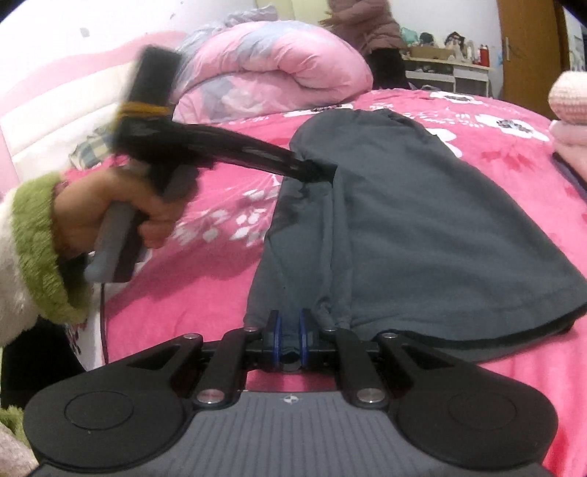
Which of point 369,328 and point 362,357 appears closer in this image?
point 362,357

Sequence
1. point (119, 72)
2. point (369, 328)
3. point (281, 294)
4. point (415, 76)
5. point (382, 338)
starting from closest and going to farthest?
point (382, 338), point (369, 328), point (281, 294), point (119, 72), point (415, 76)

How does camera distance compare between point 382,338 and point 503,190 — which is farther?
point 503,190

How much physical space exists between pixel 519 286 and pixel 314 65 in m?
0.748

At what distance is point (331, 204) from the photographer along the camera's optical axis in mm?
235

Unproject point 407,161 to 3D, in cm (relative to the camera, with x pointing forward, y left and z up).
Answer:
(30.9, -14.3, 11.3)

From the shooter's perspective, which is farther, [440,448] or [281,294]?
[281,294]

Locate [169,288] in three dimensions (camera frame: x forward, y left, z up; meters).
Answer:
(0.213, 0.104, -0.031)

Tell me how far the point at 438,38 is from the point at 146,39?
6.471 feet

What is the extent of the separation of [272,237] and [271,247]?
12 mm

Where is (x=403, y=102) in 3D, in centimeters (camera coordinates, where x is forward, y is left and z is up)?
(70.4, -34.0, 46.1)

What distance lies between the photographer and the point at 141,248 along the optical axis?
19.3 centimetres

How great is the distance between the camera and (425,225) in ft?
0.667

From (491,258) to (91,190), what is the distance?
293mm

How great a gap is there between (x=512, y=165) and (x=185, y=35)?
181.4 centimetres

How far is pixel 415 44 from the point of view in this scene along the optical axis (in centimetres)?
142.3

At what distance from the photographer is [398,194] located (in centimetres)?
24.7

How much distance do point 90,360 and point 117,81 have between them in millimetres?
1393

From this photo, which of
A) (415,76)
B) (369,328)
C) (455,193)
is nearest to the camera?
(369,328)

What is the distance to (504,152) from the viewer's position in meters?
0.353

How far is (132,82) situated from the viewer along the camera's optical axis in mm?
155

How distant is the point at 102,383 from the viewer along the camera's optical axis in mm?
50

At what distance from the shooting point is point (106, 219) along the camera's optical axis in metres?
0.169
